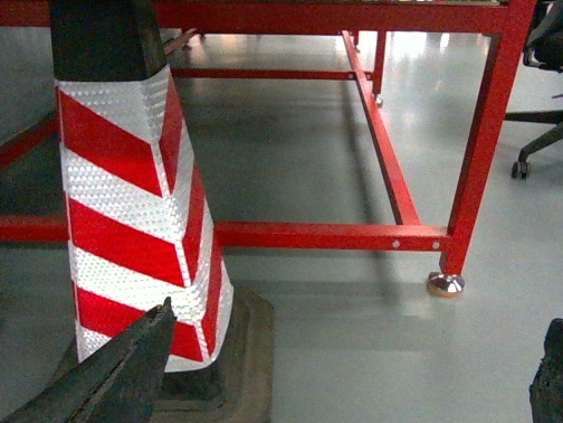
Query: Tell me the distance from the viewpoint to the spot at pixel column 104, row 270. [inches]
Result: About 23.1 inches.
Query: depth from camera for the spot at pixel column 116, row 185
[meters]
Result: About 0.538 meters.
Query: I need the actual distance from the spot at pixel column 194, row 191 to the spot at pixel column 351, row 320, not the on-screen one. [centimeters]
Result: About 43.3 centimeters.
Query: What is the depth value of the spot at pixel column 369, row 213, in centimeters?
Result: About 120.8 centimeters.
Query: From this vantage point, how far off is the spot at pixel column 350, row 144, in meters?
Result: About 1.631 meters.
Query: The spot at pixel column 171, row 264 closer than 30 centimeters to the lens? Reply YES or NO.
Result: NO.
